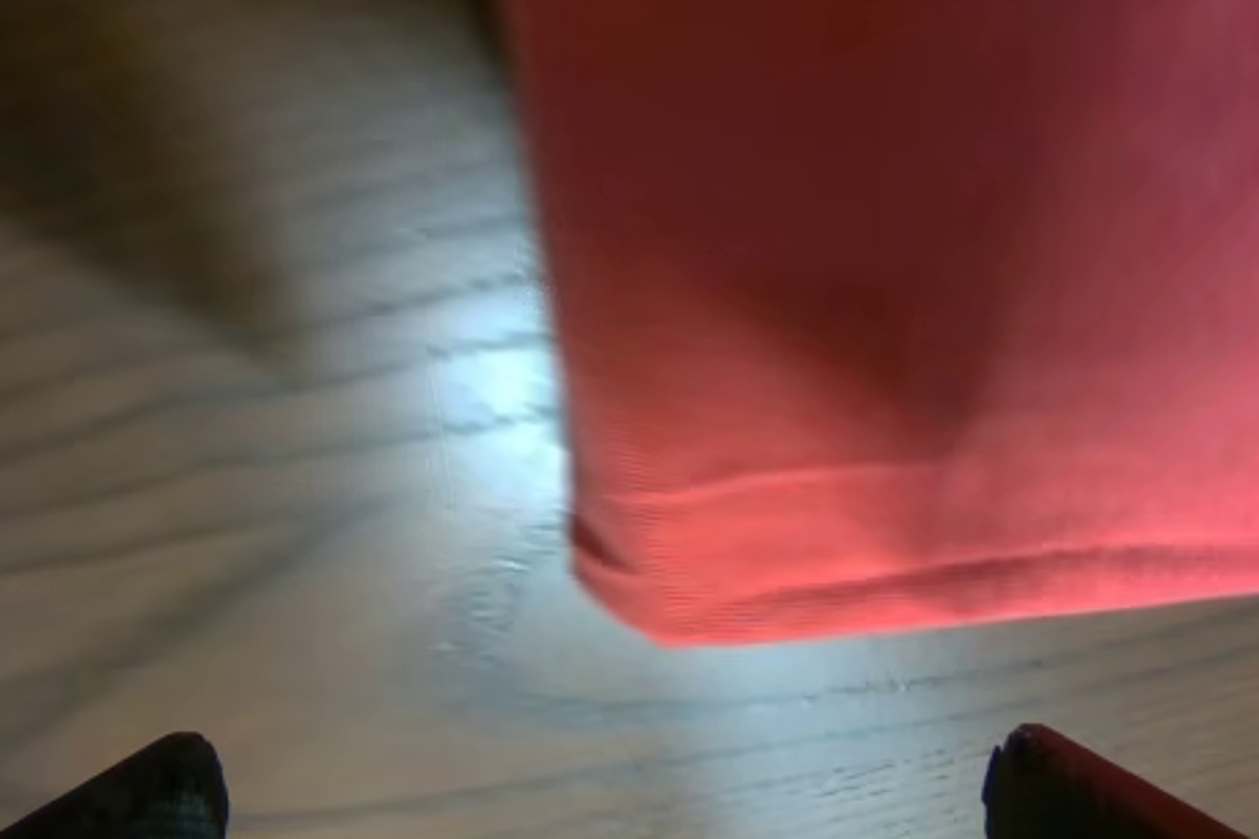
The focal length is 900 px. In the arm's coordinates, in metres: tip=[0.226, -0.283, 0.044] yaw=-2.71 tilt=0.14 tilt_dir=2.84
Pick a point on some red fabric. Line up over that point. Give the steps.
Red fabric: pixel (1015, 226)
Spot straight below the gripper: (567, 495)
Offset right in the image ≈ 0.061 m
Offset up in the image ≈ 0.042 m
Image right, in the arm's axes = (cos(yaw), sin(yaw)) = (cos(-2.71), sin(-2.71)) = (-0.908, -0.418)
Image up, in the arm's axes = (-sin(yaw), cos(yaw)) = (0.418, -0.908)
Move = offset right × image right + offset up × image up = 0.061 × (-0.908, -0.418) + 0.042 × (0.418, -0.908) = (-0.038, -0.064) m
Target = tip + move = (0.226, -0.283) + (-0.038, -0.064) = (0.188, -0.347) m
Length of the move = √((-0.038)² + (-0.064)²) = 0.074 m
Already lined up (within 0.02 m)? 0.074 ≥ 0.02, so no
